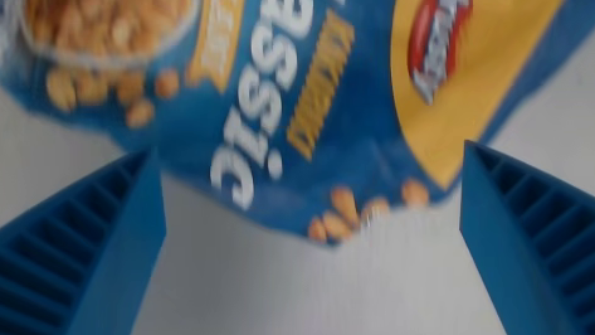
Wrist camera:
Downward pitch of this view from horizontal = 66 deg
